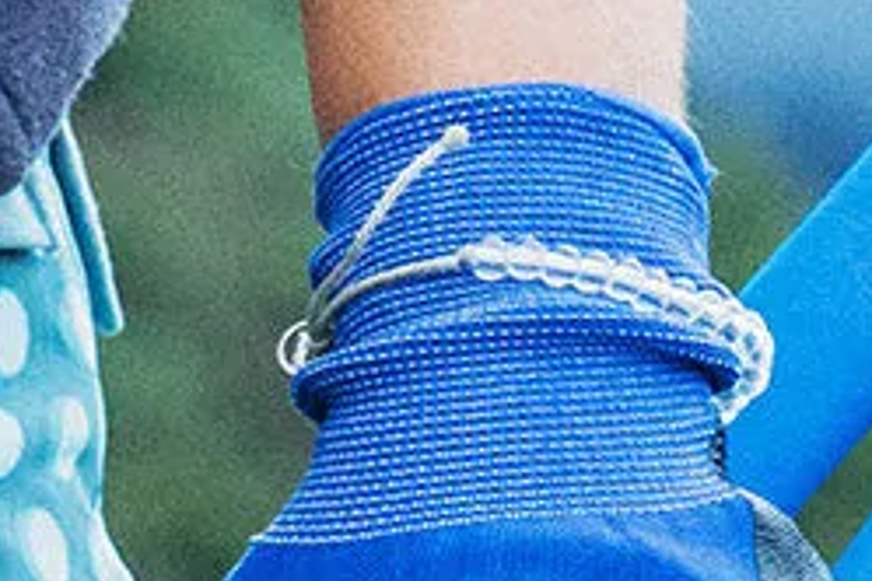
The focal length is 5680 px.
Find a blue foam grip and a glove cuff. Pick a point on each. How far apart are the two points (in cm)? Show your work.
Blue foam grip: pixel (817, 407), depth ≈ 97.3 cm
Glove cuff: pixel (513, 316), depth ≈ 90.8 cm
Difference across the image ≈ 5.3 cm
Depth difference = 97.3 - 90.8 = 6.5 cm
Distance = sqrt(difference across the image^2 + depth difference^2) = sqrt(5.3^2 + 6.5^2) = 8.4 cm
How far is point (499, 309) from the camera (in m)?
0.91
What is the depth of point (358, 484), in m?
0.91
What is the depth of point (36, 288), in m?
0.99
